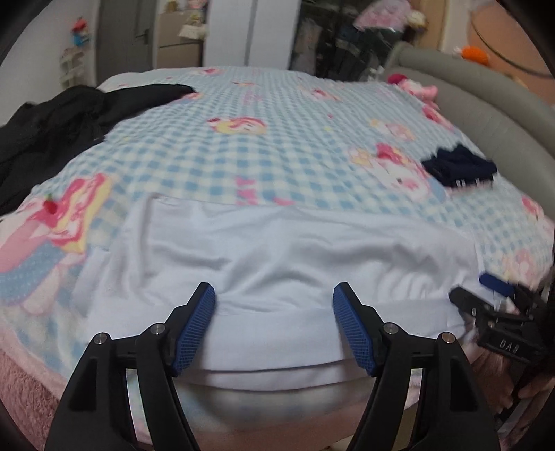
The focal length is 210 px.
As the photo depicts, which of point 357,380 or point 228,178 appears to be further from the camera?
point 228,178

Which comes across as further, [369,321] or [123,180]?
[123,180]

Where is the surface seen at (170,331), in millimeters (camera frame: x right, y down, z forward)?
(-39, 39, 69)

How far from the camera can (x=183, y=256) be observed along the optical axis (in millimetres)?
134

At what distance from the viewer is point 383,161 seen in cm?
34.1

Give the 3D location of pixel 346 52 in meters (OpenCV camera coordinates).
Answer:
(0.709, -1.685, 1.429)

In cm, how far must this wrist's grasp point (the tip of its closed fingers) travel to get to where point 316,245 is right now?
3.9

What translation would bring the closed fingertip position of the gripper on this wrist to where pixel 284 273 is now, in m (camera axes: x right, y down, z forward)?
(0.008, -0.009, -0.005)

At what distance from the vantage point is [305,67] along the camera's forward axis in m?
1.552

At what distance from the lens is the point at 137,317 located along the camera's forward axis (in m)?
0.103

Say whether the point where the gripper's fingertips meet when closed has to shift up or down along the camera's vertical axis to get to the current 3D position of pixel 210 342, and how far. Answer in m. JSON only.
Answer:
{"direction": "down", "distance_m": 0.022}

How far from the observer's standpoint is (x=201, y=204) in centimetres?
17.4

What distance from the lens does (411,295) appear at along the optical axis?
0.438 ft

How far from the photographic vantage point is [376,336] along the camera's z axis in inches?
2.60

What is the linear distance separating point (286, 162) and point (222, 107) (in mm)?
314

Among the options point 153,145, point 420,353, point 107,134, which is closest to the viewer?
point 420,353

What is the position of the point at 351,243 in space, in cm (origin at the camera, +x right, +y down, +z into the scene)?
(5.5, 0.9, 14.0)

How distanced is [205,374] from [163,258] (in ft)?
0.264

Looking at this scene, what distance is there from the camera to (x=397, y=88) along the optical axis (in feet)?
2.309

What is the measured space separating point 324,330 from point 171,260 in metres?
0.105

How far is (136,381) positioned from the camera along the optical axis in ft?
0.260

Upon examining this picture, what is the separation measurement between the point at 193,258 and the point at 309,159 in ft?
0.708

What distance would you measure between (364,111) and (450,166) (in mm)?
431

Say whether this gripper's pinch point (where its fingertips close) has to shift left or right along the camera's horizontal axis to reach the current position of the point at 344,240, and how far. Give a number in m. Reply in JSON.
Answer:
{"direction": "right", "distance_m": 0.050}

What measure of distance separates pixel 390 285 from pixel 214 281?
0.121 meters

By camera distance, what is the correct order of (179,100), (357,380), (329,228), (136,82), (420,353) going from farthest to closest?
(136,82) → (179,100) → (329,228) → (357,380) → (420,353)

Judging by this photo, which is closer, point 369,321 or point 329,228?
point 369,321
